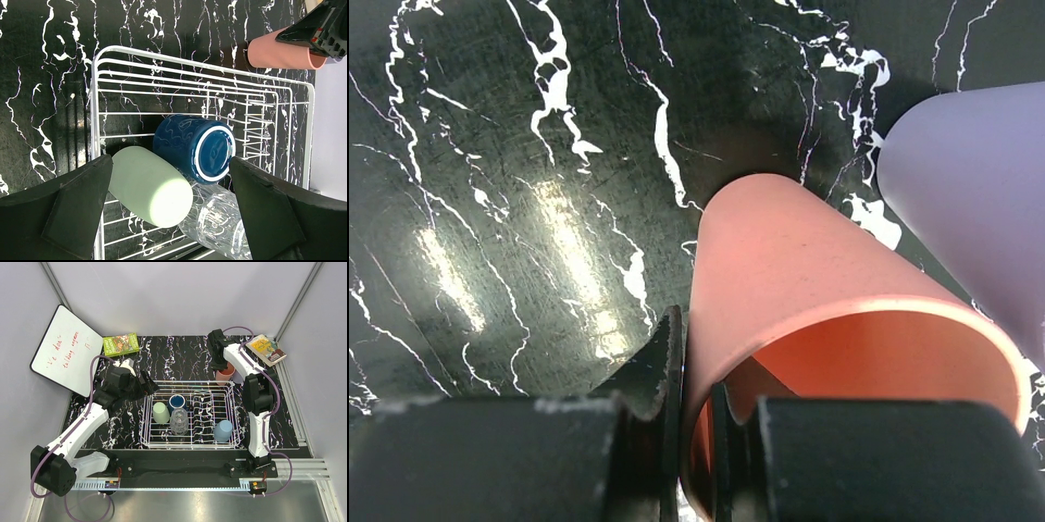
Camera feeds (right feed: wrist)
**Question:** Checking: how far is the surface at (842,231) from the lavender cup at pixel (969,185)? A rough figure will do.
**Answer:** Around 4 cm.

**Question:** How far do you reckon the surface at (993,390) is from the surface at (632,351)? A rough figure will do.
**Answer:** It comes to 18 cm.

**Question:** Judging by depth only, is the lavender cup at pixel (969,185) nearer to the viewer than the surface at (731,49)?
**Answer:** yep

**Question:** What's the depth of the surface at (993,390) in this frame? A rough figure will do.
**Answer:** The camera is 10 cm from the surface at (993,390).

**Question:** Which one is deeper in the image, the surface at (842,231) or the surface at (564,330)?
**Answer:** The surface at (564,330) lies farther out.

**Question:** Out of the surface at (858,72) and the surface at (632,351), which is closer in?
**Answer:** That would be the surface at (858,72).

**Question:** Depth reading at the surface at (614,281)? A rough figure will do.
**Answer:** Roughly 23 cm from the viewpoint.

